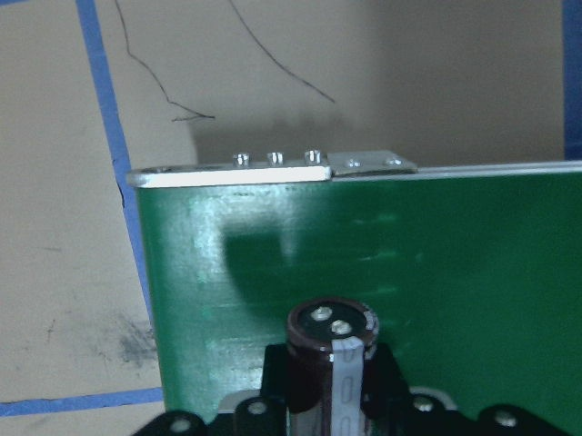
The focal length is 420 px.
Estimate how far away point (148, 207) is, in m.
0.169
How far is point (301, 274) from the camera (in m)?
0.176
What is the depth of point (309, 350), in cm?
13.5
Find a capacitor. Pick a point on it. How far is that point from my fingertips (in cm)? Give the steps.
Where the fingertips would meet: pixel (326, 370), depth ≈ 16.0 cm
Capacitor: pixel (332, 331), depth ≈ 14.0 cm
Forward = object depth - fingertip depth = 14.0 - 16.0 = -2.0 cm
Right of the fingertips ≈ 0.1 cm
Down from the fingertips ≈ -2.1 cm
Straight-line distance = √(forward² + right² + down²) = √((-2.0)² + 0.1² + (-2.1)²) = 2.9 cm
